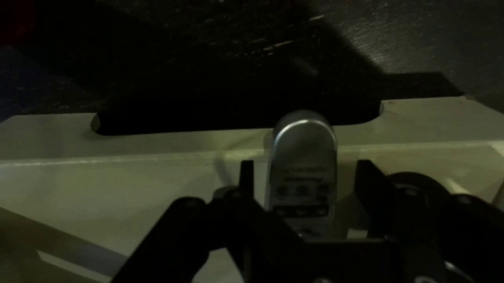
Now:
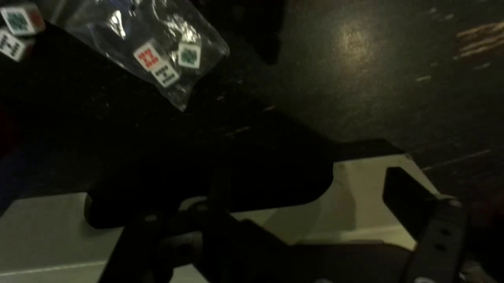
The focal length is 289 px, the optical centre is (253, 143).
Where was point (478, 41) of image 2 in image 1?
out of view
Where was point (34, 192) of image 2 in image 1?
[38, 108]
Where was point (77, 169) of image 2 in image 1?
[91, 81]
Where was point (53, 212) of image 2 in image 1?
[56, 123]
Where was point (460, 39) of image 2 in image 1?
out of view
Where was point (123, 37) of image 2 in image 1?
out of view
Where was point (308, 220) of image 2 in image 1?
[360, 136]
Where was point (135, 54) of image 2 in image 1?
out of view
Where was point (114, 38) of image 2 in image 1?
out of view
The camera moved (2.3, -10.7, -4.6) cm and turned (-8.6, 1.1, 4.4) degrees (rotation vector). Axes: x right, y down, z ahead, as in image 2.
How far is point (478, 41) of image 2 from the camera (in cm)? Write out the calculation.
Match in image 1: out of view, so can't triangulate
Depth by eye ≈ 23.7 cm
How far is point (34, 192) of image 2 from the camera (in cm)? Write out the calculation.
Match in image 1: (38, 108)
Lens distortion: small
With the camera's turn undone = (38, 108) rotated by (8.6, -1.1, -4.4) degrees = (20, 80)
Shift in y = 80 - 192 = -112 px
Pixels from centre = 80 - 143 = -63 px
Depth = (focal length · move down - pixels from centre · move ahead) / shift = (289 · (-10.7) - (-63) · (-4.6)) / (-112) = (-3092.3 - 289.8) / (-112) = -3382.1 / (-112) = 30.2 cm
